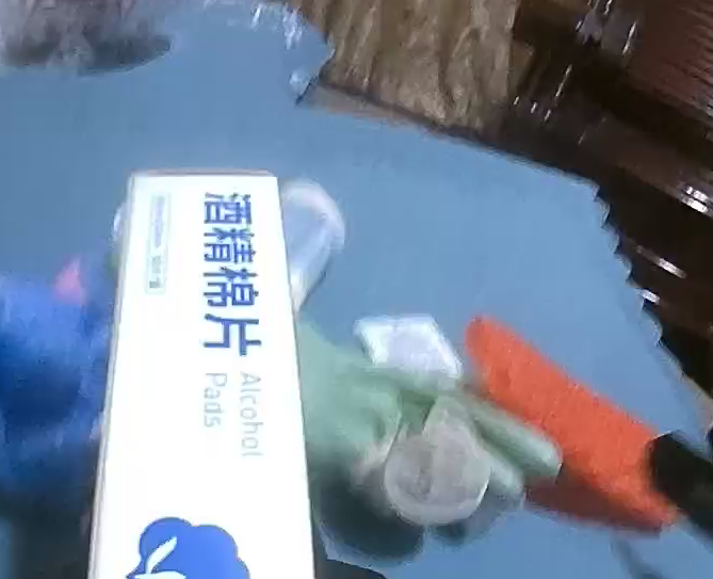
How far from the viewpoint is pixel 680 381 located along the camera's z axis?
408 millimetres

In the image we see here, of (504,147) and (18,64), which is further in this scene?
(504,147)

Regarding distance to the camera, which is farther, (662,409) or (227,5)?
(227,5)

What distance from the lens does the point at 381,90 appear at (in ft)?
7.599

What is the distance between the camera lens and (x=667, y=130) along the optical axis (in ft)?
5.478

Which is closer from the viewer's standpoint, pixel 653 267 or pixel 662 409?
pixel 662 409

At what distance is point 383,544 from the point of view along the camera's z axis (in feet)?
0.803

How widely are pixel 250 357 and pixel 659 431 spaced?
0.327 metres

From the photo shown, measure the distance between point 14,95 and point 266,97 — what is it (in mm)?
248

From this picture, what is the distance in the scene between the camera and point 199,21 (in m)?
0.840

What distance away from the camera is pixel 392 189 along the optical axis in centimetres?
49.9

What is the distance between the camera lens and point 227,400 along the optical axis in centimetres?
9.8

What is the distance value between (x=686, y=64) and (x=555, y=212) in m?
1.451

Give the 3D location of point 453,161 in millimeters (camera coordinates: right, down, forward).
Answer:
(87, -110, 558)

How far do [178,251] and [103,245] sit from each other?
26.6 centimetres

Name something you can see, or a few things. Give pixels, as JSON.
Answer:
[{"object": "clear cup", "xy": [435, 475]}]

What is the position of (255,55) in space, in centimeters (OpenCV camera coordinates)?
(-11.2, -28.5, 75.5)

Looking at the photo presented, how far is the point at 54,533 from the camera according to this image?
207mm
